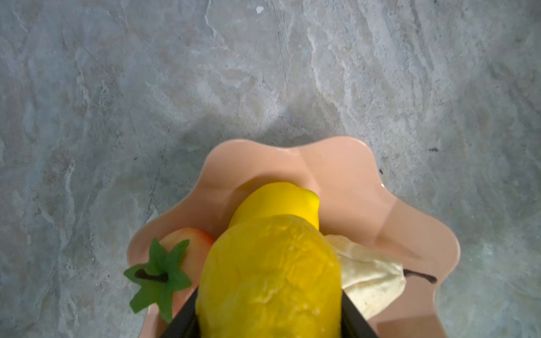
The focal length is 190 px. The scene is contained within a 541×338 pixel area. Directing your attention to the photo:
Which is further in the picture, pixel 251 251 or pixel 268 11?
pixel 268 11

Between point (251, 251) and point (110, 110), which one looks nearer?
point (251, 251)

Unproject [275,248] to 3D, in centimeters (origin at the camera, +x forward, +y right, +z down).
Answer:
(6.2, 0.2, 2.4)

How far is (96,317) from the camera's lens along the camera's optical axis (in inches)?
7.95

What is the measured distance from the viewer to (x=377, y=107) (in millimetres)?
211

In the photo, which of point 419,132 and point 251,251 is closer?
point 251,251

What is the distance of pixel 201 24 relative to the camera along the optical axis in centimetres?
21.7

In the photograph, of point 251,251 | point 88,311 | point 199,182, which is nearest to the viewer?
point 251,251

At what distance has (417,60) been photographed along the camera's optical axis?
8.39 inches

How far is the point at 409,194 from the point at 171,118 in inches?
10.60

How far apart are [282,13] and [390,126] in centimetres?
16.6

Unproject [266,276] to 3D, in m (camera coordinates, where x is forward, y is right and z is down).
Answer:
(0.056, -0.001, 0.030)

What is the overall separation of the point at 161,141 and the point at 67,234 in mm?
143

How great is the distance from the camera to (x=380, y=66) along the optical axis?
0.699ft

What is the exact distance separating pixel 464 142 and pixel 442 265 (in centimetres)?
13.8

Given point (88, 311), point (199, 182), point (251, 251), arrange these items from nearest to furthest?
1. point (251, 251)
2. point (199, 182)
3. point (88, 311)

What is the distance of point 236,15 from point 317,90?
0.119 metres

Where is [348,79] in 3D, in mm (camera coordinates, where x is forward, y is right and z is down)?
(213, 84, -90)

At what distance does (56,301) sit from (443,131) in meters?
0.457

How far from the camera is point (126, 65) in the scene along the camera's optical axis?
215mm

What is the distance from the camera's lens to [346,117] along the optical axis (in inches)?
8.29

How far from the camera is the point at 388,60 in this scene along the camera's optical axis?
21.3cm

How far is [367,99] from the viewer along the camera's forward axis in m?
0.211
